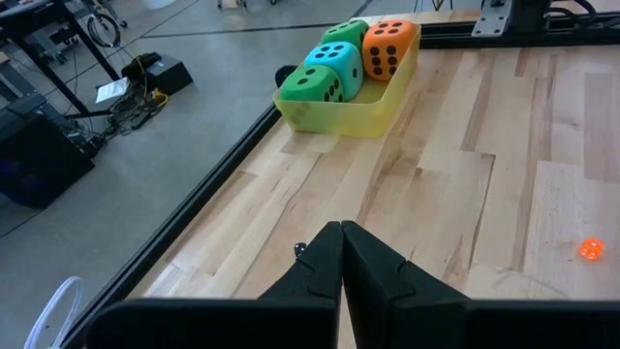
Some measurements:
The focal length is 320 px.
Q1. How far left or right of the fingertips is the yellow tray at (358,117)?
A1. right: 2in

